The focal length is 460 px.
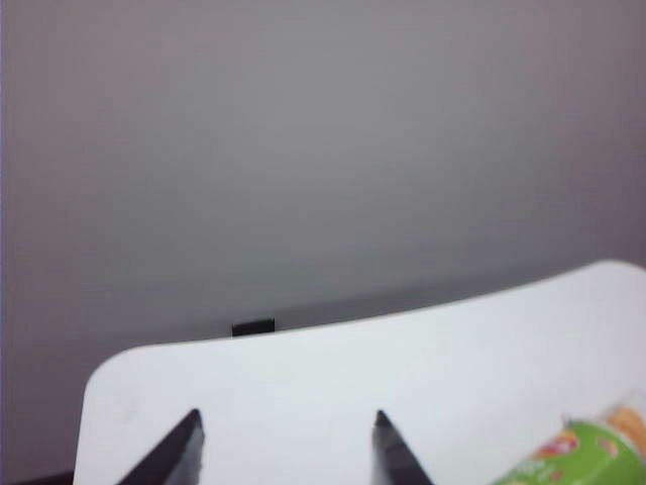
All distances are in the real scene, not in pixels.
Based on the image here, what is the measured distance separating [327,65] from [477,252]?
55.5 centimetres

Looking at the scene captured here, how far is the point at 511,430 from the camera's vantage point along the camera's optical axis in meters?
0.41

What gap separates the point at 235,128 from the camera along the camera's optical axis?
70.7cm

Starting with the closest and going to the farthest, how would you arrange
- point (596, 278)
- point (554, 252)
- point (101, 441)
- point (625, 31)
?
point (101, 441), point (596, 278), point (625, 31), point (554, 252)

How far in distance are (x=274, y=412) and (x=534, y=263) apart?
2.892 feet

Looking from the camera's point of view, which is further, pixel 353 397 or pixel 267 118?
pixel 267 118

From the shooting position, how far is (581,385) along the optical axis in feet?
1.52

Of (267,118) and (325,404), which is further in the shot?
(267,118)

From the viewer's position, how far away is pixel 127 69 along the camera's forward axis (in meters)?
0.62

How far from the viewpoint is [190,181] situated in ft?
2.40

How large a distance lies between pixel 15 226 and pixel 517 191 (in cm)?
90.8

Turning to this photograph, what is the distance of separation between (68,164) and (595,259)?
3.788 ft

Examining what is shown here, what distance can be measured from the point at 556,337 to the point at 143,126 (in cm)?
61.0

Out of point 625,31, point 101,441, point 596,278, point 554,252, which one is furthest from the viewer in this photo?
point 554,252

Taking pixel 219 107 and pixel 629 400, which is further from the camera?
pixel 219 107

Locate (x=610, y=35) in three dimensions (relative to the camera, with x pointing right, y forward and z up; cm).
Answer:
(50.5, 83.1, 37.7)

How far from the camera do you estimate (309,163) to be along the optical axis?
779 millimetres

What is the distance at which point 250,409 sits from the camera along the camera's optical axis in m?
0.42

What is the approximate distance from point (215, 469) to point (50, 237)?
524 millimetres

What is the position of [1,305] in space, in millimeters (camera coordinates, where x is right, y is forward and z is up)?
(-539, 750, -101)

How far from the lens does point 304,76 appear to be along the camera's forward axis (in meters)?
0.70

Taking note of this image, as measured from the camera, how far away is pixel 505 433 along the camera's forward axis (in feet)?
1.34

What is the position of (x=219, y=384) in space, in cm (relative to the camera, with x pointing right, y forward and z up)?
(-10.7, 44.0, -13.5)
